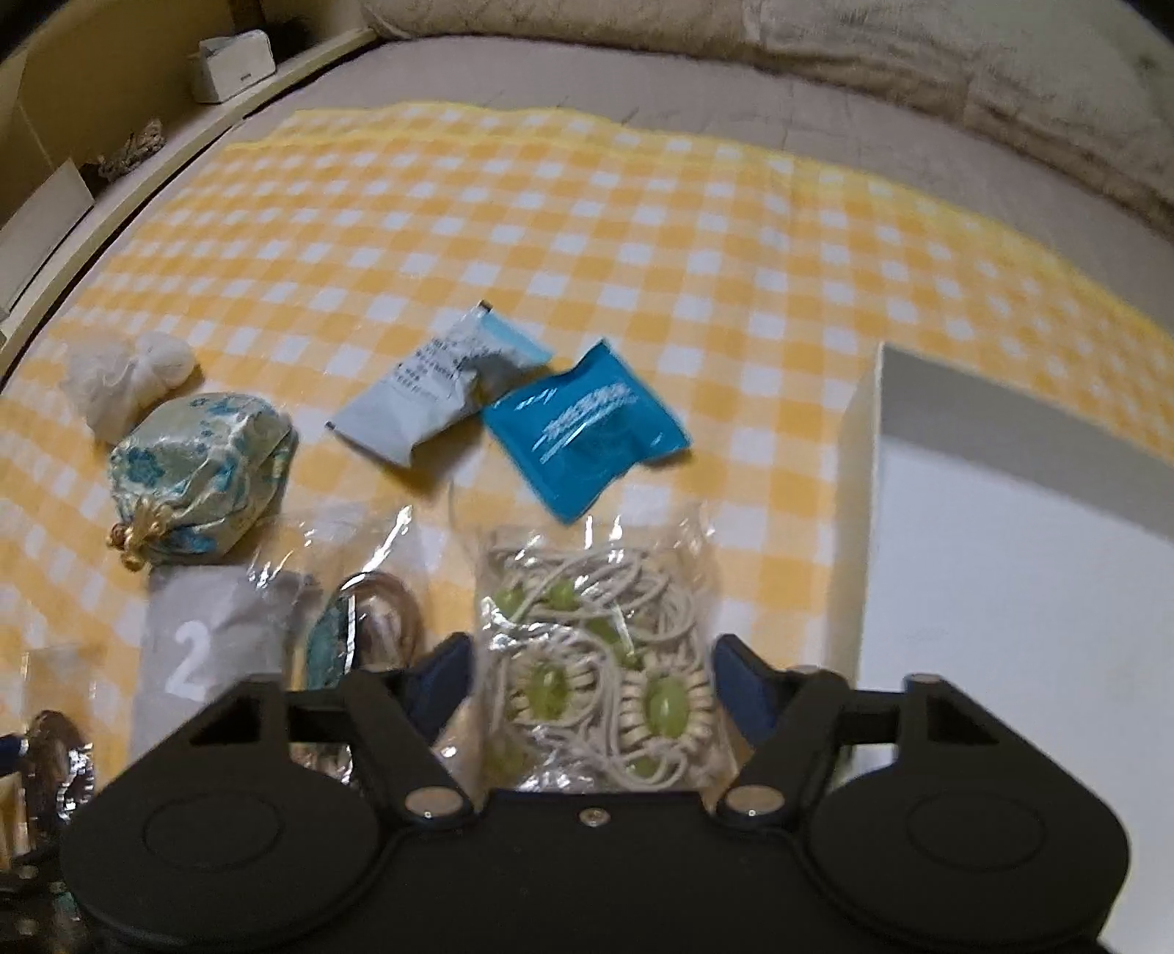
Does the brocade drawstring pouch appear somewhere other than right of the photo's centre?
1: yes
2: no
1
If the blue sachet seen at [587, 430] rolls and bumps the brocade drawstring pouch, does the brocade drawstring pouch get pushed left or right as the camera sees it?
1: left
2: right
1
